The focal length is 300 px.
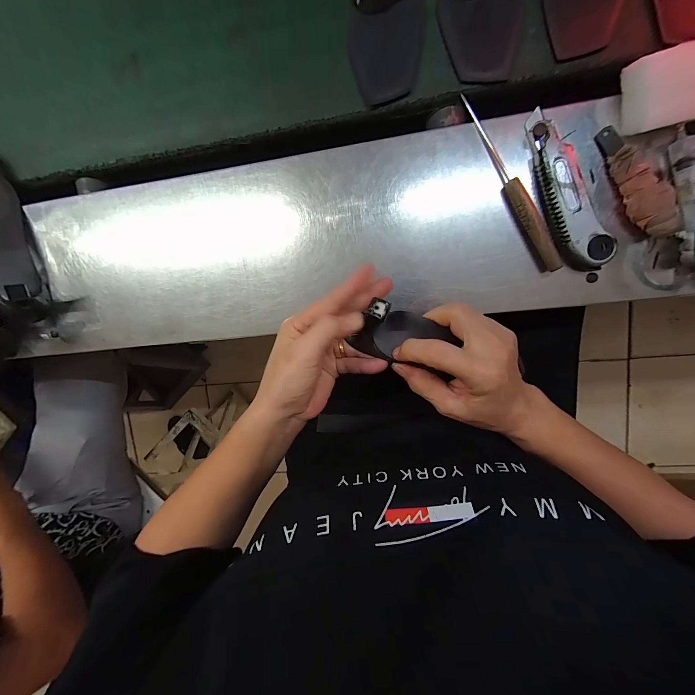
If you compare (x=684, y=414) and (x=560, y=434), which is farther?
(x=684, y=414)

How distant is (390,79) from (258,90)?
152mm

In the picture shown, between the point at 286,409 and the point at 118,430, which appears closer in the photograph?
the point at 286,409

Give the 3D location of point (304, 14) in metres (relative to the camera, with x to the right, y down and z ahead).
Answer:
(-0.047, -0.368, 0.338)

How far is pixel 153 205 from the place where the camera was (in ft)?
1.22

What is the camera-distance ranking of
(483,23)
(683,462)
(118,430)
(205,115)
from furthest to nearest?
1. (683,462)
2. (118,430)
3. (205,115)
4. (483,23)

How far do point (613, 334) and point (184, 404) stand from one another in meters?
1.71

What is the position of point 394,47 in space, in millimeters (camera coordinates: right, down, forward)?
(52, -327, 333)

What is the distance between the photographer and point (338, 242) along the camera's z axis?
0.35m

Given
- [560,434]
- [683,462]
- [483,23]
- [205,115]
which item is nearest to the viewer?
[560,434]

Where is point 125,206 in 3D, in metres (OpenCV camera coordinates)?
(-0.272, -0.173, 0.375)

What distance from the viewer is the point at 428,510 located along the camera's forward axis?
0.19 meters

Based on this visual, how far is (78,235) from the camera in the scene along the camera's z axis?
39.2cm

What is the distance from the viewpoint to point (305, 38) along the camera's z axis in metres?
0.34

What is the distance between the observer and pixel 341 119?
0.35 meters

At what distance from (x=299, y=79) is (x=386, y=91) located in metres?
0.10

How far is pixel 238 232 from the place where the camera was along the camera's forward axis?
1.180ft

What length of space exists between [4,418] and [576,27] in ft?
3.57

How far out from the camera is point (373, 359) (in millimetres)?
276

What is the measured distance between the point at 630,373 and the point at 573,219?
114.9cm

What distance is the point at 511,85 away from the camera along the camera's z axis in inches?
12.62

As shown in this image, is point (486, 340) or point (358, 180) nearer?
point (486, 340)

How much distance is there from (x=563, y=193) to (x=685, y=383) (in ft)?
4.01
